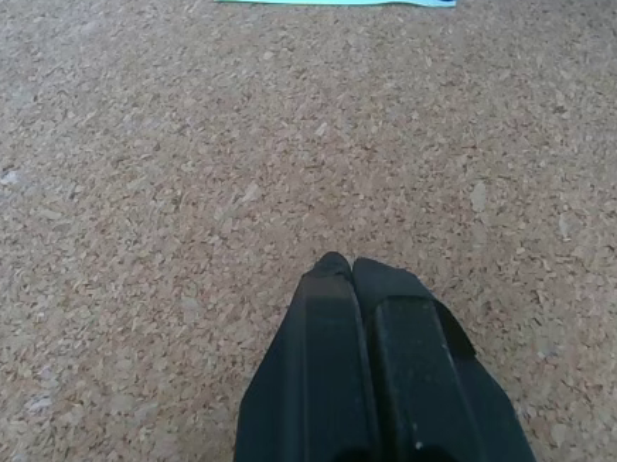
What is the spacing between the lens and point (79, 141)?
14.1 centimetres

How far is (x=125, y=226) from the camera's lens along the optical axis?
12.2 cm

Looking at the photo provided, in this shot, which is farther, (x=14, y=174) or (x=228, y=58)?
(x=228, y=58)

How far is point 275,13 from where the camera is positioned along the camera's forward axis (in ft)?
0.56

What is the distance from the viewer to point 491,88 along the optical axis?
0.14 meters

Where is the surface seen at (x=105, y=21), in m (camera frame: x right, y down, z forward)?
(-0.065, -0.068, 0.177)

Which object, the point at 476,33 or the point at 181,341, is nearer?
the point at 181,341

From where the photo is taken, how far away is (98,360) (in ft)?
0.33

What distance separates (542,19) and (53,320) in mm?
149

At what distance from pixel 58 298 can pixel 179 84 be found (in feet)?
0.23

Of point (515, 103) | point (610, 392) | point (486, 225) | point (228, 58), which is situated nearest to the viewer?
point (610, 392)

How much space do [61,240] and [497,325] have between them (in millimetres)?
92

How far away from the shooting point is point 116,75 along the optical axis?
0.16 meters

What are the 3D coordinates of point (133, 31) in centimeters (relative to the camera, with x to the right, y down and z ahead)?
(-5.4, -6.2, 17.1)

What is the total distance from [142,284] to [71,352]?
0.72 inches

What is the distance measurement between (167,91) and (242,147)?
0.03m

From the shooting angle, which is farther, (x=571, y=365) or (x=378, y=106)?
(x=378, y=106)

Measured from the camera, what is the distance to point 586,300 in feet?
0.33

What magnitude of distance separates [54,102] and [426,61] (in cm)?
10.3

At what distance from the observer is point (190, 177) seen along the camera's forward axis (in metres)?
0.13

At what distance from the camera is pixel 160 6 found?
180 millimetres

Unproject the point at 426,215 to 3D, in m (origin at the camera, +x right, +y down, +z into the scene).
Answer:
(0.025, -0.003, 0.116)

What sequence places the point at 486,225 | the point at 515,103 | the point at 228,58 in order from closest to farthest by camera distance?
the point at 486,225 < the point at 515,103 < the point at 228,58
